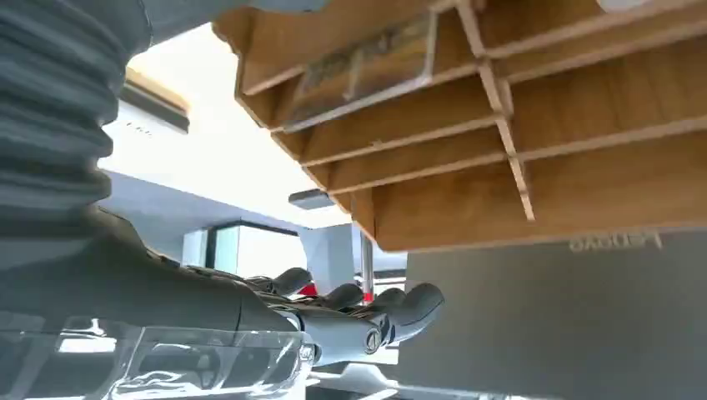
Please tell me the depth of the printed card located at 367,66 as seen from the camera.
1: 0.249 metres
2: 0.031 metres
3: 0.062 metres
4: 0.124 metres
4: 0.124 metres
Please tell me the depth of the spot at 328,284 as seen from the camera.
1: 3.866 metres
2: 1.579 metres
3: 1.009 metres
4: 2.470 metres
2: 1.579 metres
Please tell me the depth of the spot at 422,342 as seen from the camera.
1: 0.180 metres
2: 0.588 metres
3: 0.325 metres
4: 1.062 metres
3: 0.325 metres
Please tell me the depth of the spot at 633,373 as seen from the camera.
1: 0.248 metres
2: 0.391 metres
1: 0.248 metres
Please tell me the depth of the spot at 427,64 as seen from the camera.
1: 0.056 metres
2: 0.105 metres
2: 0.105 metres
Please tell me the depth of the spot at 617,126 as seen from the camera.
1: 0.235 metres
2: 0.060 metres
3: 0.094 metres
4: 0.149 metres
4: 0.149 metres
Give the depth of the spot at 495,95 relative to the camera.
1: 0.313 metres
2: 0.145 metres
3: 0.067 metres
2: 0.145 metres
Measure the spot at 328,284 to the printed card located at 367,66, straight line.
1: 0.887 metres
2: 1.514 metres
2: 1.514 metres
